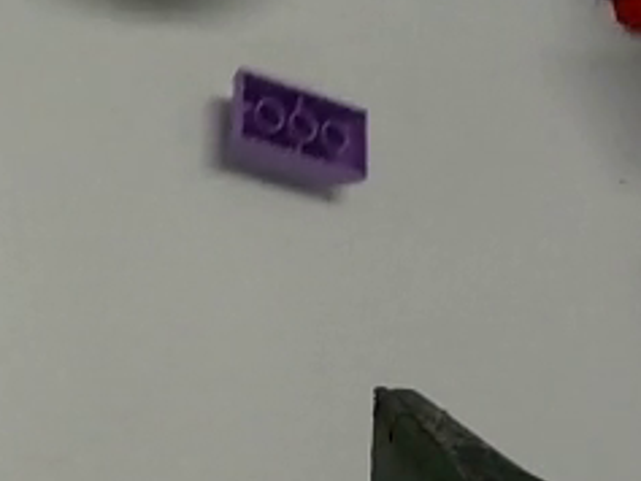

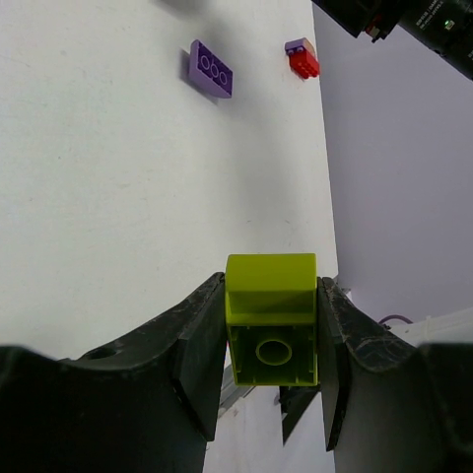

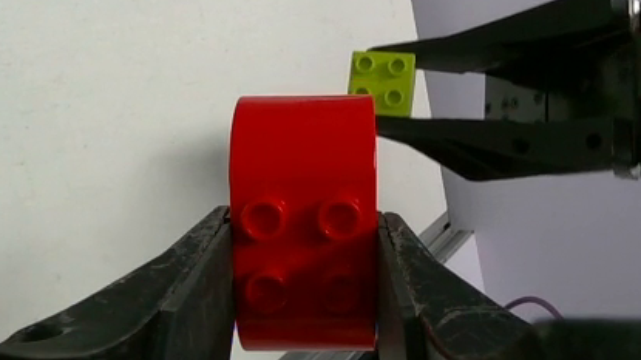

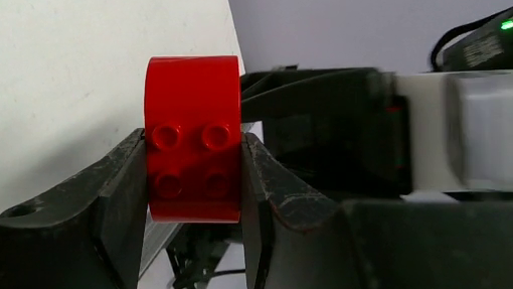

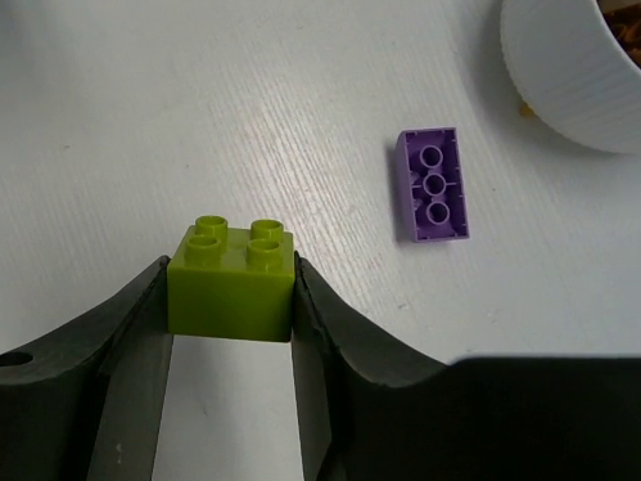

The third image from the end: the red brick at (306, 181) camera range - 13.2 centimetres.
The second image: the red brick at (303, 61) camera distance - 63.4 centimetres.
